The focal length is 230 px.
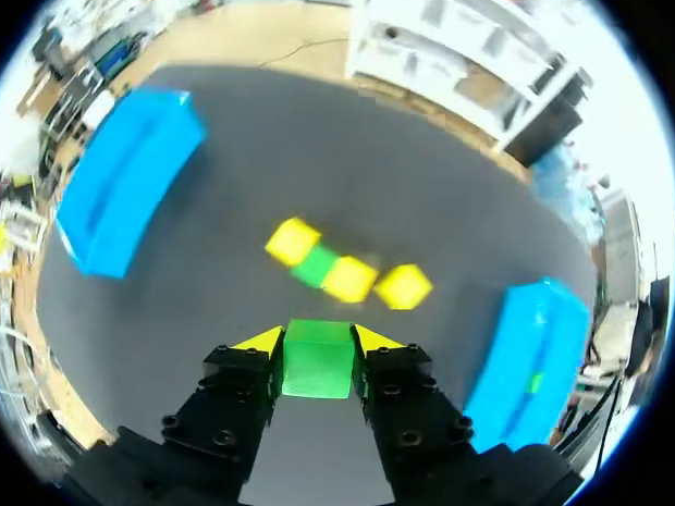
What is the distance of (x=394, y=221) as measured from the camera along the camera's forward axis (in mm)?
234

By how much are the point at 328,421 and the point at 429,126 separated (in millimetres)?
380

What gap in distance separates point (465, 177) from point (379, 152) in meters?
0.12

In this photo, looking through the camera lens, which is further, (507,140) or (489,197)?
(507,140)

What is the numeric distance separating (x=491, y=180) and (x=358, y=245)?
8.64 inches

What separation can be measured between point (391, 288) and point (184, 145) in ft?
0.93

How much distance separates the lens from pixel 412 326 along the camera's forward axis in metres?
0.21

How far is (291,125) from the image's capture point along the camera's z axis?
24.8cm

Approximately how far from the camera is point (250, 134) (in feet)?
0.80

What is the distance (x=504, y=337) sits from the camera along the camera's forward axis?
205 mm

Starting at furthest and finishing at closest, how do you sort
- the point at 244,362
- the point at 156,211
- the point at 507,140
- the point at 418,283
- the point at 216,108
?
the point at 507,140, the point at 216,108, the point at 156,211, the point at 418,283, the point at 244,362

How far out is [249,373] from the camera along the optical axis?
0.272ft

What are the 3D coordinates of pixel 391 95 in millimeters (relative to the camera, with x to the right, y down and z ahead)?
(345, -967, 1149)

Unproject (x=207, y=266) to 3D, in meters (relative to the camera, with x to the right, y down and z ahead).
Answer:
(-0.134, 0.014, 0.211)

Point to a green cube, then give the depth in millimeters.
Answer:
(317,362), 112 millimeters

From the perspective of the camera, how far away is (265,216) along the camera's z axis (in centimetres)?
22.5

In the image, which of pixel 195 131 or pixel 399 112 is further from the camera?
pixel 399 112

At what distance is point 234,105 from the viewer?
25.2 centimetres
